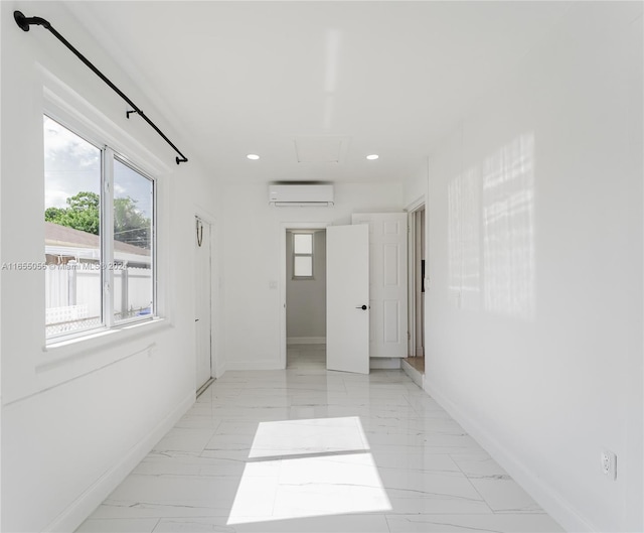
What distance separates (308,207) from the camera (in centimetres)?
516

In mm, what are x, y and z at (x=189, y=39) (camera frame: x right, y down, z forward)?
(-717, -1227, 2010)

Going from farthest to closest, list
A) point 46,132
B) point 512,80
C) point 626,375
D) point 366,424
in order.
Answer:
point 366,424 → point 512,80 → point 46,132 → point 626,375

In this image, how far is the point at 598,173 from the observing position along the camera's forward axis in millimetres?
1622

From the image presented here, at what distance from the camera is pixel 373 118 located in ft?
9.89

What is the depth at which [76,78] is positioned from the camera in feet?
6.05

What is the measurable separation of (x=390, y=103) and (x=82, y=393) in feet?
8.81

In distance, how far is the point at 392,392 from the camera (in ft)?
13.4

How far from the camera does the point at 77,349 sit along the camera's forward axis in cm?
189

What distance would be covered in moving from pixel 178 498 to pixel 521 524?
1.84 m

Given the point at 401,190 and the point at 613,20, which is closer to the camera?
the point at 613,20

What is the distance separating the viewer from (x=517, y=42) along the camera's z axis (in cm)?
204

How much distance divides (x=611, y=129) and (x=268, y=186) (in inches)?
162

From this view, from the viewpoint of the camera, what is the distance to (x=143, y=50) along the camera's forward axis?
83.2 inches

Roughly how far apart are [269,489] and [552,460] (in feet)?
5.13

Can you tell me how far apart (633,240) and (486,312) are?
130cm

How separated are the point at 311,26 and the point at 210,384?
12.6ft

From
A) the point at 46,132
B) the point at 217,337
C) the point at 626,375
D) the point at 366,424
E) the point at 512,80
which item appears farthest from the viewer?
the point at 217,337

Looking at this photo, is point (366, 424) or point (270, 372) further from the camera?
point (270, 372)

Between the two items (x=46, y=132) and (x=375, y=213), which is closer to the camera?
(x=46, y=132)

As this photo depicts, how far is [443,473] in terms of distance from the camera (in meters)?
2.37

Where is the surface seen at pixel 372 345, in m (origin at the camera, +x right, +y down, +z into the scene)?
(0.69, 1.07, 5.06)

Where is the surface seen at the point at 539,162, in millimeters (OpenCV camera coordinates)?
(1195, -569, 2035)
